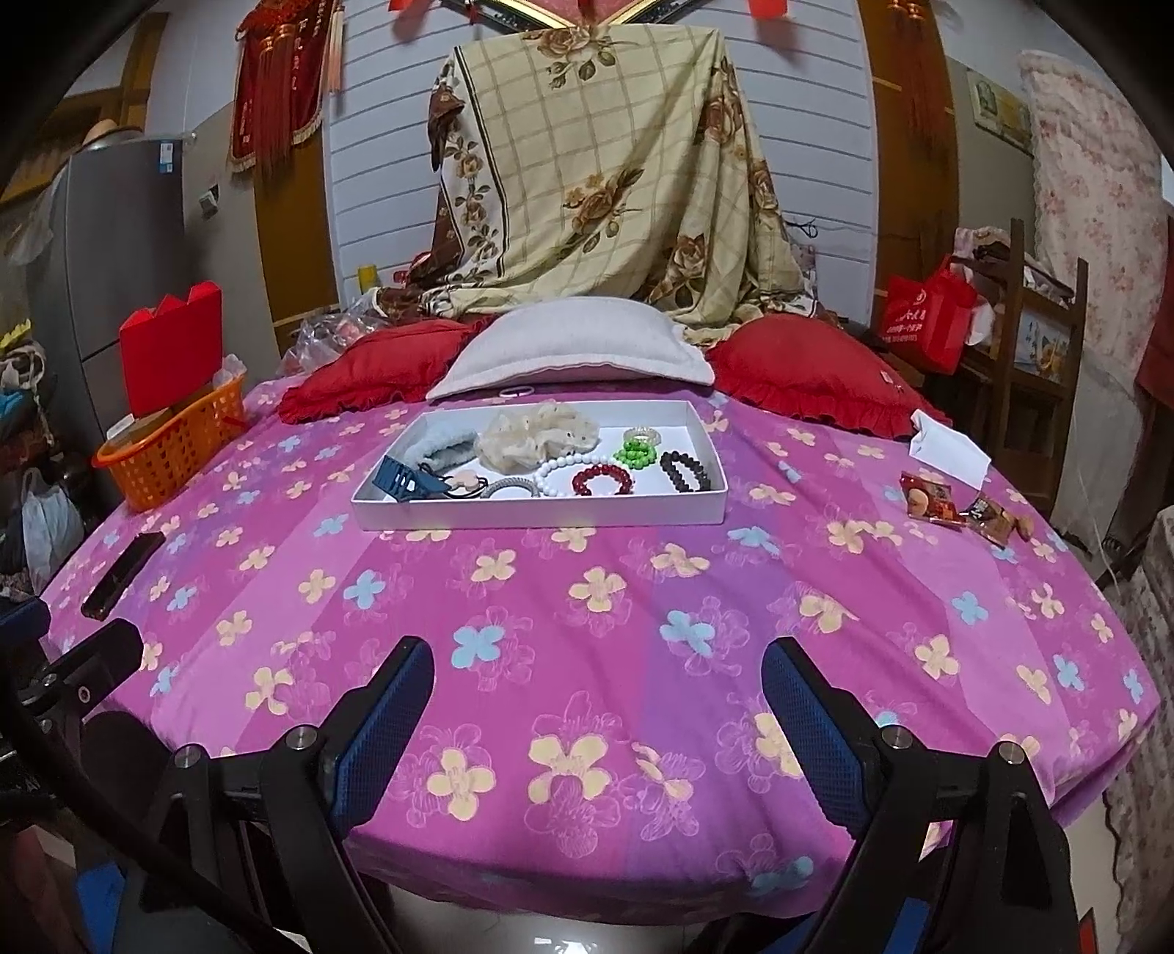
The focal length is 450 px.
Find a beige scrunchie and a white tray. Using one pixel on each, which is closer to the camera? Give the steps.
Beige scrunchie: pixel (540, 437), depth ≈ 45.4 cm
White tray: pixel (544, 511), depth ≈ 36.7 cm
Compare the depths: 36.7 < 45.4
Closer to the camera: white tray
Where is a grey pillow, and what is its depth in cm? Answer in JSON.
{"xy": [580, 349], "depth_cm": 61.9}
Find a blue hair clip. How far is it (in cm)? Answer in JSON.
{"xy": [402, 478], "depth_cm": 36.6}
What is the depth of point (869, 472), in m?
0.44
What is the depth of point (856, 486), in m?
0.41
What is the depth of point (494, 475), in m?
0.45
